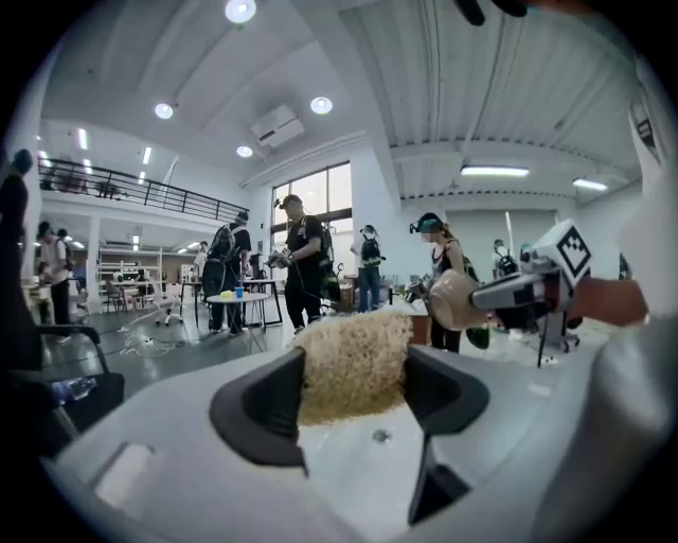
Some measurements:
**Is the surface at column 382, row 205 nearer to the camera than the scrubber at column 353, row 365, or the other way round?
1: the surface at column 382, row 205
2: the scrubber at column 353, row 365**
2: the scrubber at column 353, row 365

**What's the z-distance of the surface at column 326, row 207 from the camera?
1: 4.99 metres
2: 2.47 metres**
1: 4.99 metres

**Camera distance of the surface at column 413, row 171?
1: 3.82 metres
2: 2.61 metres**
2: 2.61 metres

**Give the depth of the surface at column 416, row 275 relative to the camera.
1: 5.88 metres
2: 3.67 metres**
2: 3.67 metres

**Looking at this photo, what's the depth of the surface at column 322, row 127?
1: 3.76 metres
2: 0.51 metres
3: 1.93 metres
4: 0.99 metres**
1: 3.76 metres

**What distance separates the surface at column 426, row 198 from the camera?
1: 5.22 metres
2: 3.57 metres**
2: 3.57 metres

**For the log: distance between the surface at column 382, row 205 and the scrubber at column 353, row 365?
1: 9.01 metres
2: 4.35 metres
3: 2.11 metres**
2: 4.35 metres

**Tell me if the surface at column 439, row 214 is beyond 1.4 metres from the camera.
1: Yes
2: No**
1: Yes

